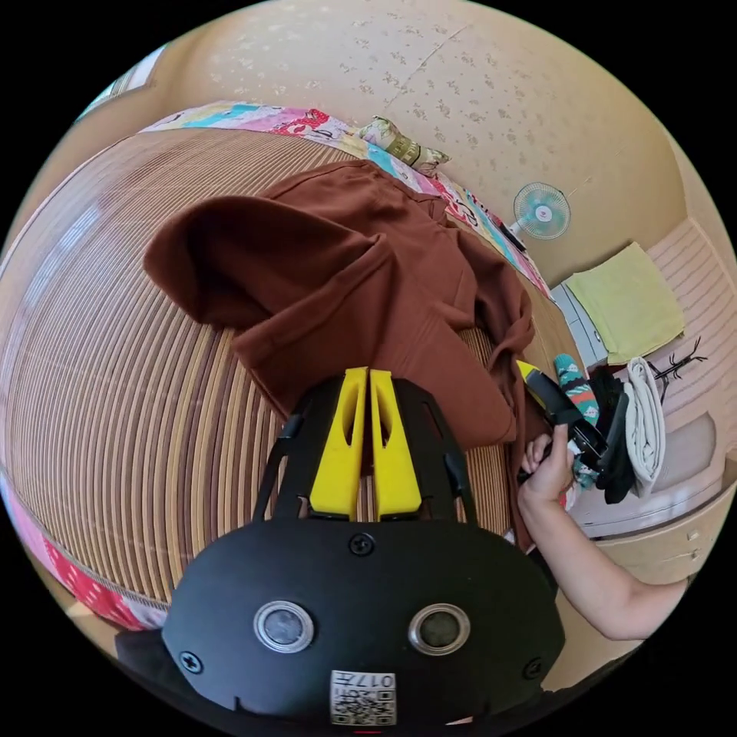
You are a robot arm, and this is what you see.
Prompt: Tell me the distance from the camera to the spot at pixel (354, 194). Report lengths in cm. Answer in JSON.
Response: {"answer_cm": 25.6}

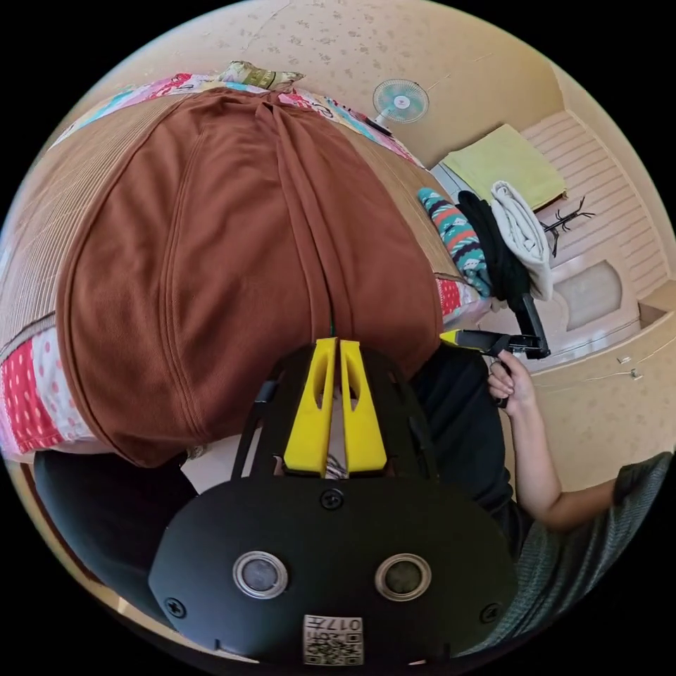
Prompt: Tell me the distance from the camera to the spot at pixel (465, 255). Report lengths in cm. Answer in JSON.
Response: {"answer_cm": 43.4}

